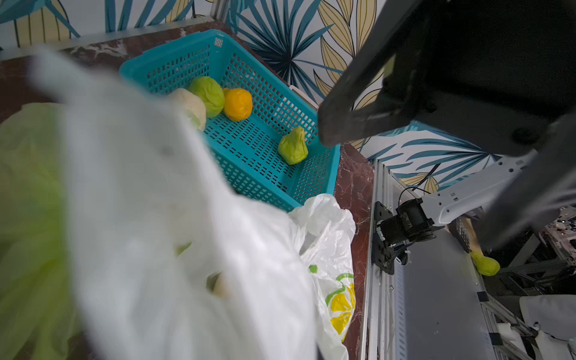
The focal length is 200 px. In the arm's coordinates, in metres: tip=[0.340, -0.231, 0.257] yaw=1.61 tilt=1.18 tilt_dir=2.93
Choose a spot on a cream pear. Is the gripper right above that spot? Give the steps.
Cream pear: pixel (191, 105)
Spot straight below the gripper: (189, 322)
Gap right in the image ≈ -0.087 m
Gap up in the image ≈ 0.278 m
Image right, in the arm's axes = (cos(yaw), sin(yaw)) = (cos(1.61), sin(1.61)) = (-0.039, 0.999)
Image up, in the arm's axes = (-sin(yaw), cos(yaw)) = (-0.999, -0.039)
Move = gap right × image right + gap up × image up = -0.087 × (-0.039, 0.999) + 0.278 × (-0.999, -0.039) = (-0.274, -0.098) m
Goal = tip + move = (0.340, -0.231) + (-0.274, -0.098) = (0.066, -0.329) m
Length of the move = √((-0.274)² + (-0.098)²) = 0.291 m
Lined up (within 0.02 m)? 0.291 ≥ 0.02, so no
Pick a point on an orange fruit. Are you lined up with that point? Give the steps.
Orange fruit: pixel (237, 103)
Spot straight below the gripper: (189, 322)
Gap right in the image ≈ -0.013 m (as if seen from straight overhead; perspective puts the point's pixel right of the landing spot)
Gap up in the image ≈ 0.353 m
Image right, in the arm's axes = (cos(yaw), sin(yaw)) = (cos(1.61), sin(1.61)) = (-0.039, 0.999)
Image up, in the arm's axes = (-sin(yaw), cos(yaw)) = (-0.999, -0.039)
Move = gap right × image right + gap up × image up = -0.013 × (-0.039, 0.999) + 0.353 × (-0.999, -0.039) = (-0.352, -0.027) m
Goal = tip + move = (0.340, -0.231) + (-0.352, -0.027) = (-0.012, -0.258) m
Length of the move = √((-0.352)² + (-0.027)²) = 0.353 m
Lined up (within 0.02 m)? 0.353 ≥ 0.02, so no
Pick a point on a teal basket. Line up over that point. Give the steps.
Teal basket: pixel (249, 149)
Spot straight below the gripper: (189, 322)
Gap right in the image ≈ 0.043 m
Gap up in the image ≈ 0.305 m
Image right, in the arm's axes = (cos(yaw), sin(yaw)) = (cos(1.61), sin(1.61)) = (-0.039, 0.999)
Image up, in the arm's axes = (-sin(yaw), cos(yaw)) = (-0.999, -0.039)
Move = gap right × image right + gap up × image up = 0.043 × (-0.039, 0.999) + 0.305 × (-0.999, -0.039) = (-0.306, 0.031) m
Goal = tip + move = (0.340, -0.231) + (-0.306, 0.031) = (0.034, -0.200) m
Length of the move = √((-0.306)² + 0.031²) = 0.308 m
Lined up before the move (within 0.02 m)? 0.308 ≥ 0.02, so no
